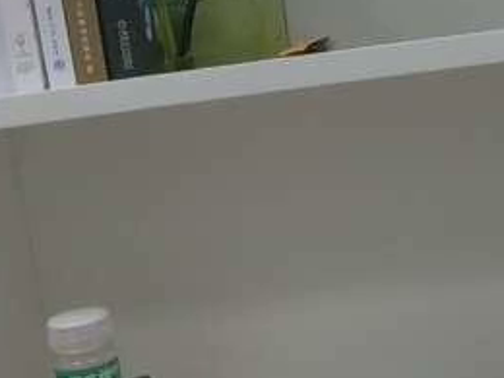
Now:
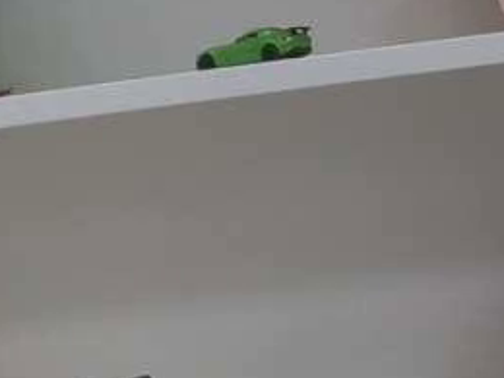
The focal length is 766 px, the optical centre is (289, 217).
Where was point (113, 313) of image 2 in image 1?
[390, 284]
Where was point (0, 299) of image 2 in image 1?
[274, 270]
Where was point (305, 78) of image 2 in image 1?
out of view
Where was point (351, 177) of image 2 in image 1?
out of view
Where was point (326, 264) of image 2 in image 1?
out of view
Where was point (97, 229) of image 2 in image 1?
[379, 197]
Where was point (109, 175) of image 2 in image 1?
[394, 140]
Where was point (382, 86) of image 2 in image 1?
out of view
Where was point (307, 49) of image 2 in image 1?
out of view
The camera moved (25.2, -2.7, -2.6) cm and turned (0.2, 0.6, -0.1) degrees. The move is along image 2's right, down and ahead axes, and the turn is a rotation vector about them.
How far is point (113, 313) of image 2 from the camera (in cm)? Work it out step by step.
Match in image 1: (390, 284)
Lens distortion: small
Without the rotation = (390, 284) rotated by (-0.2, -0.6, 0.1) degrees = (382, 287)
Disparity in x = 382 - 113 = 269 px
Pixels from centre = 382 - 289 = 93 px
Depth = (focal length · move right - pixels from centre · move ahead) / disparity = (766 · 25.2 - 93 · (-2.6)) / 269 = (19303.2 - (-241.8)) / 269 = 19545 / 269 = 72.7 cm
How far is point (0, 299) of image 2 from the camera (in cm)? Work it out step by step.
Match in image 1: (274, 270)
Lens distortion: small
Without the rotation = (274, 270) rotated by (-0.2, -0.6, 0.1) degrees = (266, 273)
Disparity in x = 266 - 0 = 266 px
Pixels from centre = 266 - 289 = -23 px
Depth = (focal length · move right - pixels from centre · move ahead) / disparity = (766 · 25.2 - (-23) · (-2.6)) / 266 = (19303.2 - 59.8) / 266 = 19243.4 / 266 = 72.3 cm
